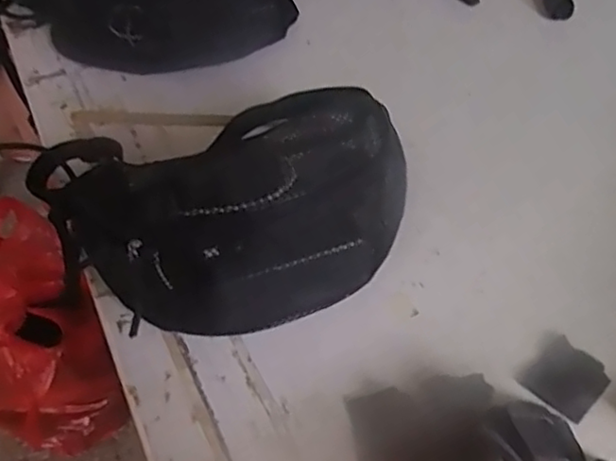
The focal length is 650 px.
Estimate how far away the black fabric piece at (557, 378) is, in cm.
47.3
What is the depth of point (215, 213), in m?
0.46
